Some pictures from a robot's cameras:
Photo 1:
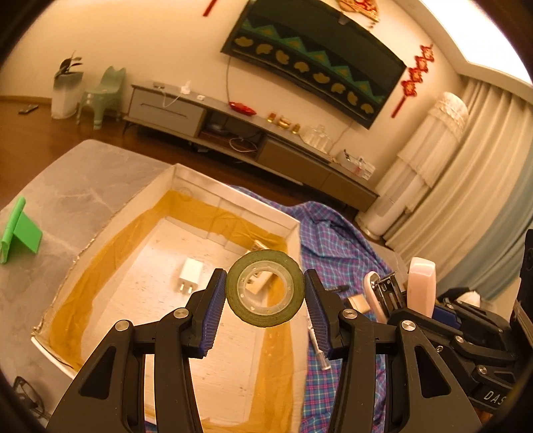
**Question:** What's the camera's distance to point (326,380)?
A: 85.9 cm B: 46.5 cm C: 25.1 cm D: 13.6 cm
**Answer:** C

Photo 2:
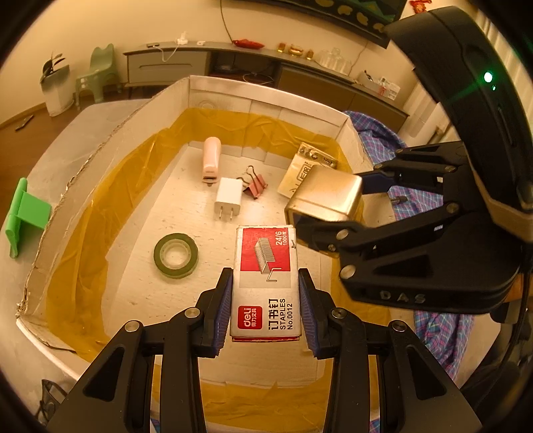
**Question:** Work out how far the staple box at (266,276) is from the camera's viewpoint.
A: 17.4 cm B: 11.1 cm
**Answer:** B

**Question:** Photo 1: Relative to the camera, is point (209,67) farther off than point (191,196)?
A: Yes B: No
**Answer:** A

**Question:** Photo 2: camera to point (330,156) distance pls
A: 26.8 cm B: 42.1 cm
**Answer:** A

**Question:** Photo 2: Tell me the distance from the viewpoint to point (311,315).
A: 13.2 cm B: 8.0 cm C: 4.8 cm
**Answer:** B

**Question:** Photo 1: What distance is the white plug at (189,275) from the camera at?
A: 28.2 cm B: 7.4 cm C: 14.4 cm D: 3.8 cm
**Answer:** A

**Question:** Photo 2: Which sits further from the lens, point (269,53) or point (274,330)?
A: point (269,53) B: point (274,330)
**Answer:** A

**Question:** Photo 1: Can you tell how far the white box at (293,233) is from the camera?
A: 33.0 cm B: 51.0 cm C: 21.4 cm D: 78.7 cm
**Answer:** A

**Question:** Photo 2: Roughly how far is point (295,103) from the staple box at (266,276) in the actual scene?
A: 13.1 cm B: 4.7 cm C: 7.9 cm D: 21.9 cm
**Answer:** D

